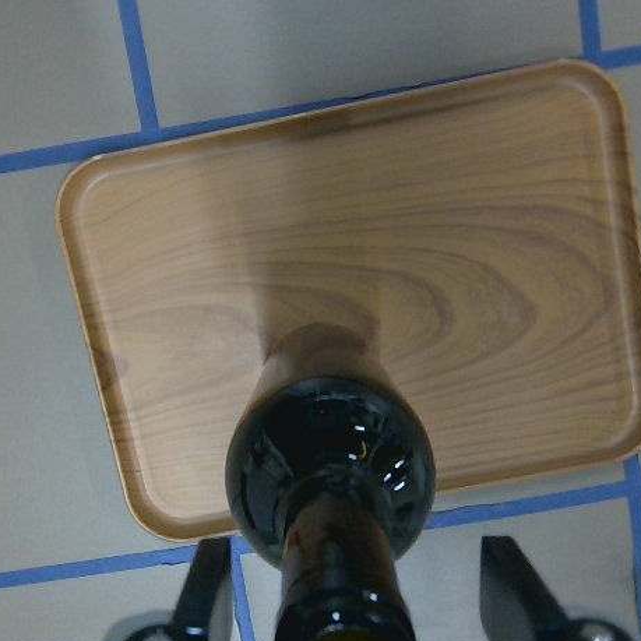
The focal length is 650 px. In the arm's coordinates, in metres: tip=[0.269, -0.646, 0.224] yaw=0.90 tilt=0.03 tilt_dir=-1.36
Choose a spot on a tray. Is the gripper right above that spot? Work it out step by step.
Tray: pixel (454, 222)
Where the gripper would land: (354, 569)
Gap right in the picture ≈ 0.068 m
Gap up in the picture ≈ 0.093 m
Picture right, in the arm's axes = (cos(yaw), sin(yaw)) = (cos(0.90), sin(0.90)) = (0.622, 0.783)
Picture up, in the arm's axes = (-sin(yaw), cos(yaw)) = (-0.783, 0.622)
Move = gap right × picture right + gap up × picture up = 0.068 × (0.622, 0.783) + 0.093 × (-0.783, 0.622) = (-0.031, 0.111) m
Goal = tip + move = (0.269, -0.646) + (-0.031, 0.111) = (0.238, -0.535) m
Distance to move = √((-0.031)² + 0.111²) = 0.115 m
Lined up (within 0.02 m)? 0.115 ≥ 0.02, so no
